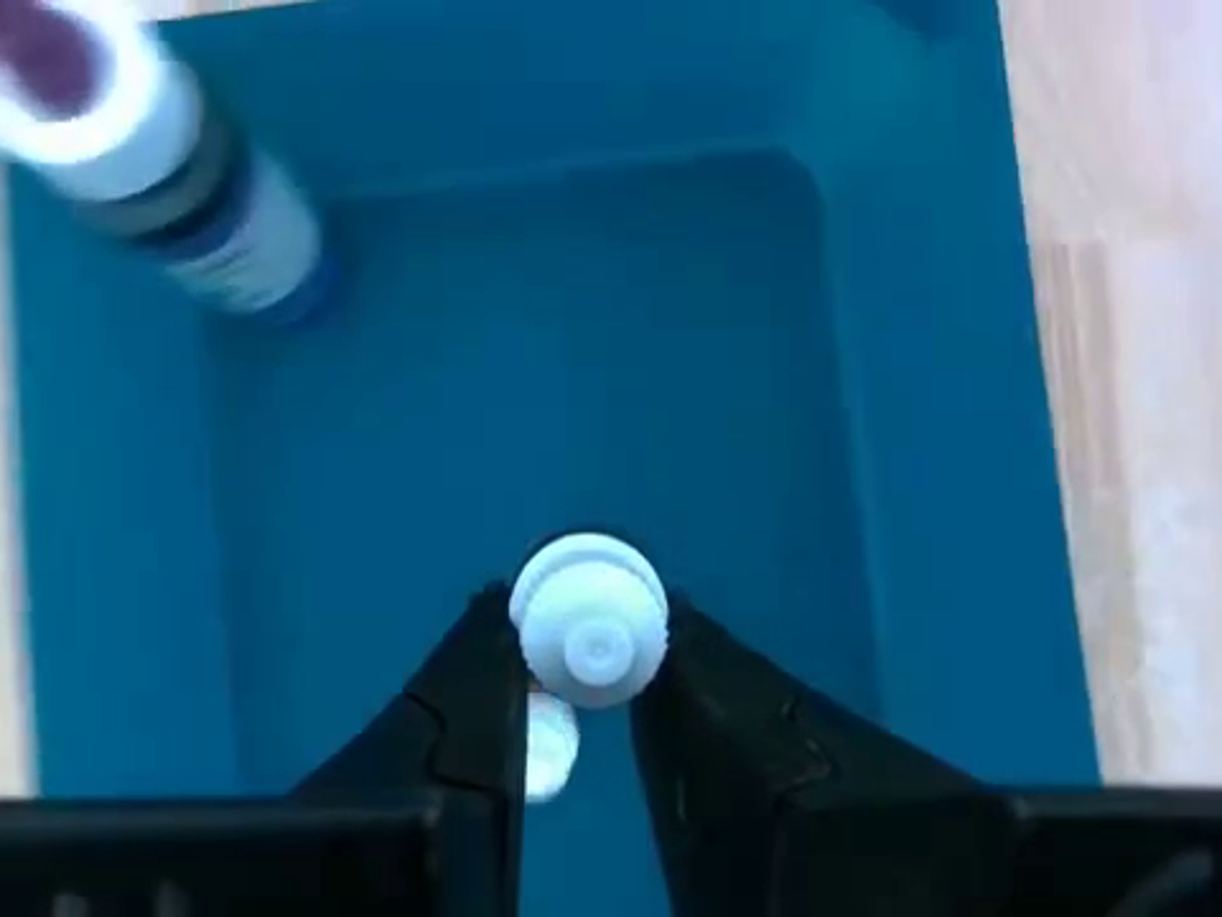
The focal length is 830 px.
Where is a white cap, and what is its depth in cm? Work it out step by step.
Position in the image: (589, 589)
Endpoints: (519, 642), (665, 597)
Span in the image = sqrt((665 - 519)^2 + (642 - 597)^2) = 153 px
Real span ≈ 1.6 cm
Depth = focal length * real span / span in the image = 830 * 1.6 / 153 = 8.7 cm
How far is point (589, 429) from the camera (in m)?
0.214
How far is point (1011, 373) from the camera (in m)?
0.161
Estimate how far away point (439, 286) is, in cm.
21.9
